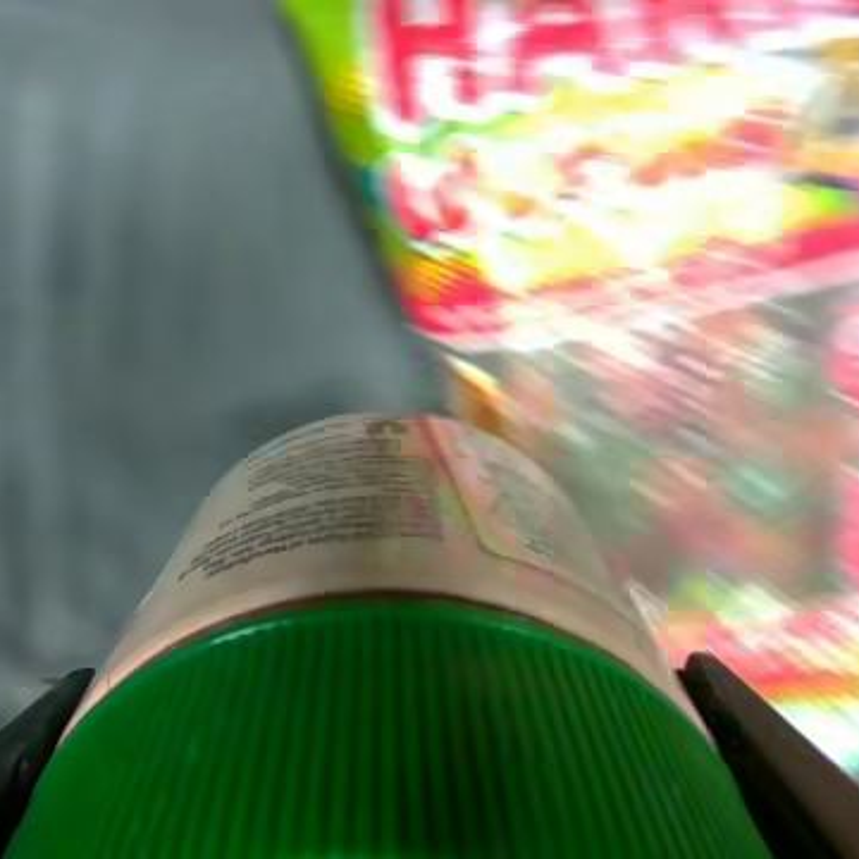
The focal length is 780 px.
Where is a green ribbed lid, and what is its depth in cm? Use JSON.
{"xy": [356, 728], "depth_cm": 5.6}
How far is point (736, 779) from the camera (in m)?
0.07
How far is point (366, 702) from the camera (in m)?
0.06
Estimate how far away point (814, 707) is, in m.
0.16
